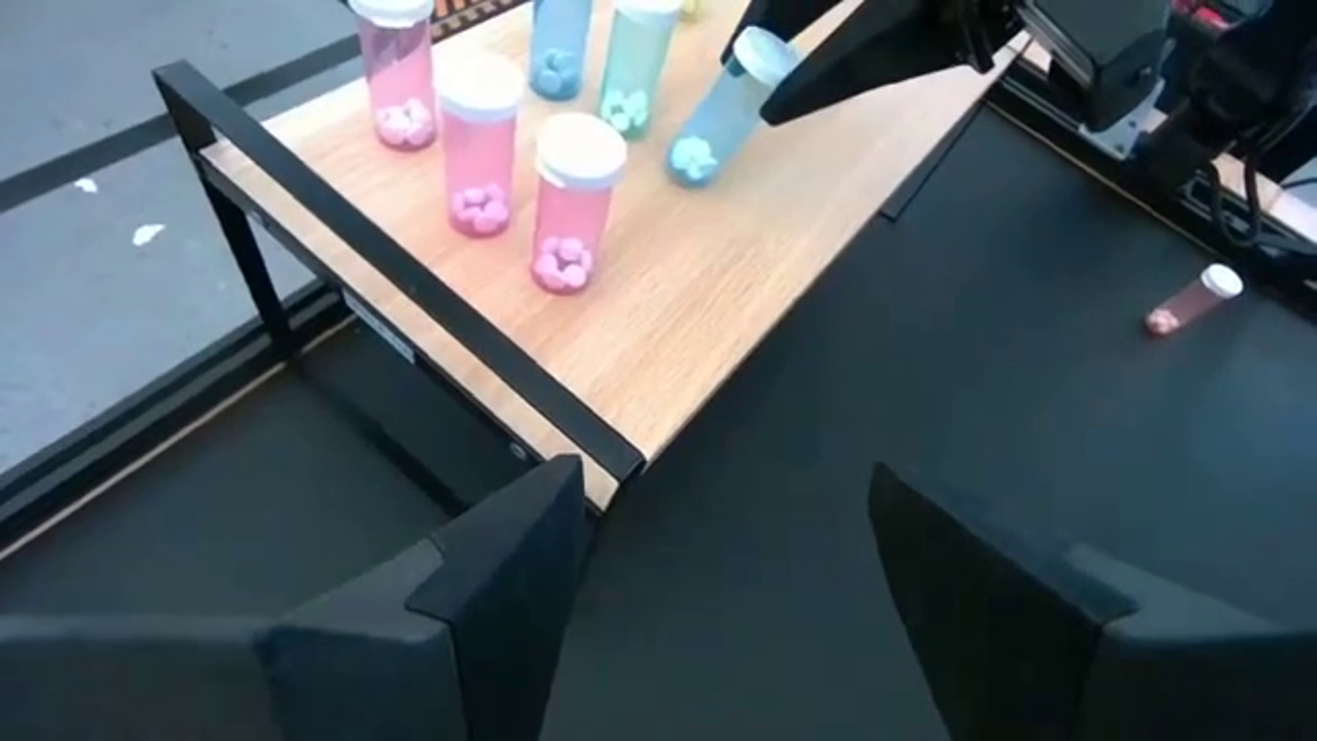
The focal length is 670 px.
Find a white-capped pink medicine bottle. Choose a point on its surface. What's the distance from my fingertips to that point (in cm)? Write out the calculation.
Where the fingertips would meet: at (725, 493), depth ≈ 11.0 cm
White-capped pink medicine bottle: at (583, 145), depth ≈ 19.4 cm
Forward = object depth − fingertip depth = 19.4 − 11.0 = 8.4 cm
Right of the fingertips ≈ -3.4 cm
Down from the fingertips ≈ -8.7 cm
Distance = √(forward² + right² + down²) = √(8.4² + (-3.4)² + (-8.7)²) = 12.6 cm
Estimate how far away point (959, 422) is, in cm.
44.0
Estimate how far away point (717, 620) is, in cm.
33.5
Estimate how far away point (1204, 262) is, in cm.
60.0
